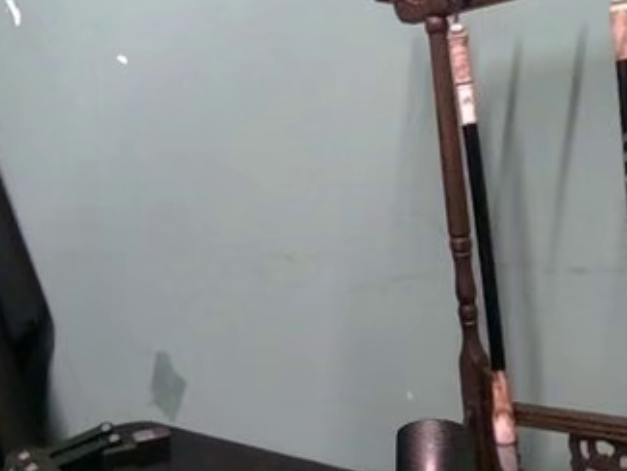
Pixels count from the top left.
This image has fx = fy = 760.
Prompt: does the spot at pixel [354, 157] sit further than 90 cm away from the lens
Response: No.

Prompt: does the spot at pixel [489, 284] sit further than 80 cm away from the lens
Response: No.

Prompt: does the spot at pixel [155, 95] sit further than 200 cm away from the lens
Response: No.

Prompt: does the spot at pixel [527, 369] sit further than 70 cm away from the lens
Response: No.

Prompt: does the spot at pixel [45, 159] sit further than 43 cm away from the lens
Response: Yes.

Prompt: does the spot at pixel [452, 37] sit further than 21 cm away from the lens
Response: Yes.

